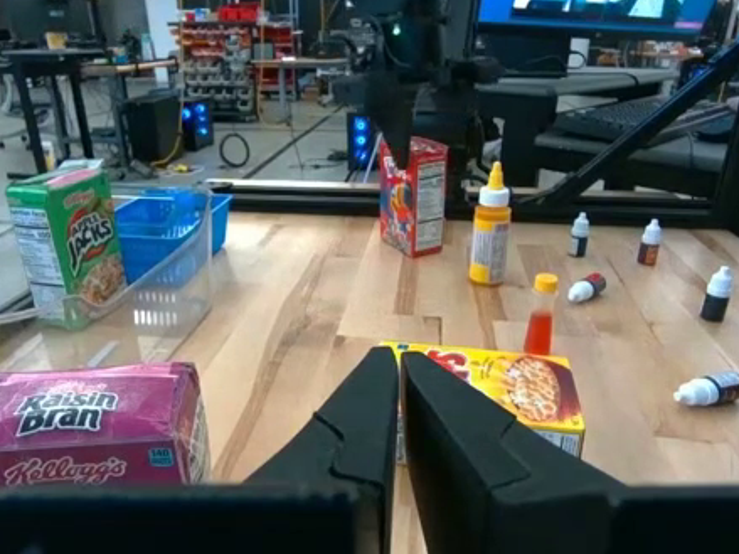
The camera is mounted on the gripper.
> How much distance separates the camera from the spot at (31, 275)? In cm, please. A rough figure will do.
46
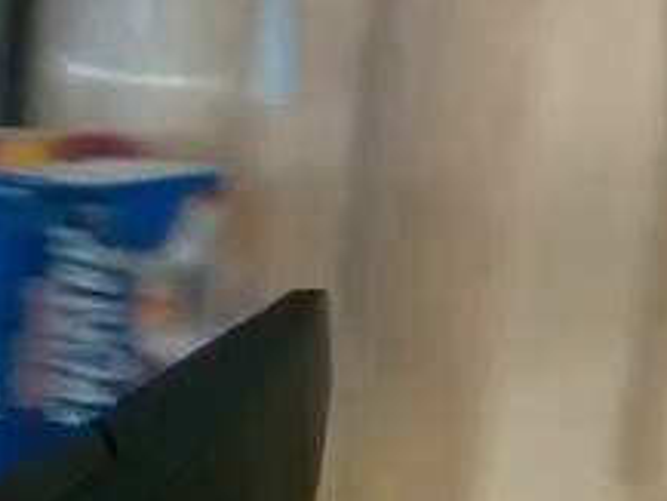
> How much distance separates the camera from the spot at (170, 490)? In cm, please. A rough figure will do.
7
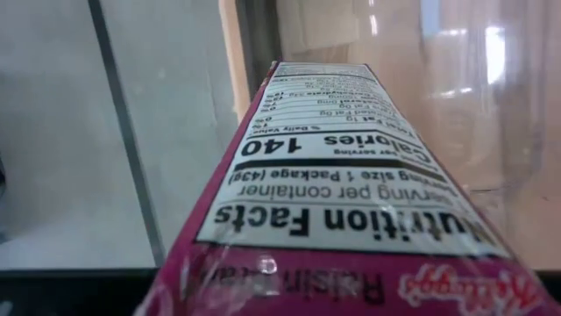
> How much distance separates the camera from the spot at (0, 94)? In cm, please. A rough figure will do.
33
